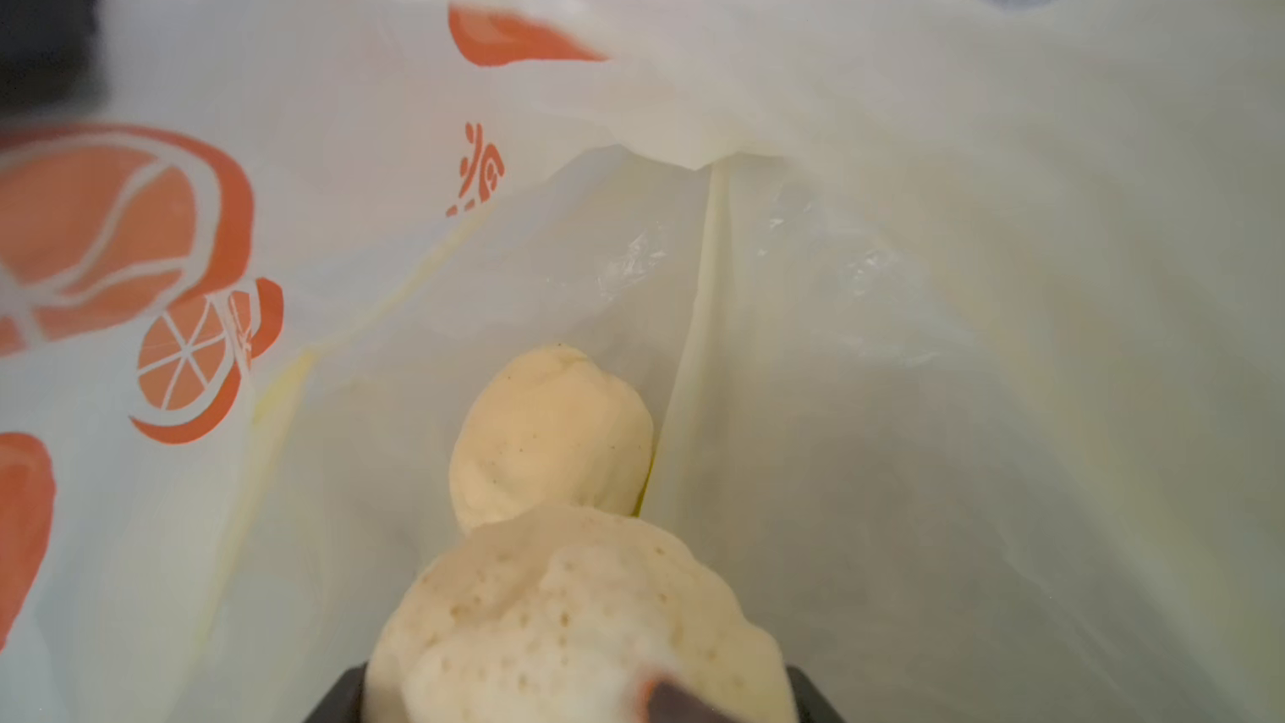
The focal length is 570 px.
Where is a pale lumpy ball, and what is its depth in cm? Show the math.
Pixel: (556, 442)
Edges: (456, 444), (653, 423)
Size in pixels = sqrt((653 - 456)**2 + (444 - 423)**2) = 198 px
Physical size ~ 6.5 cm
Depth = focal length * physical size / size in pixels = 570 * 6.5 / 198 = 18.7 cm
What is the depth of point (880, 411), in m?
0.18
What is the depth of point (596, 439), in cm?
17.4
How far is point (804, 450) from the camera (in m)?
0.19
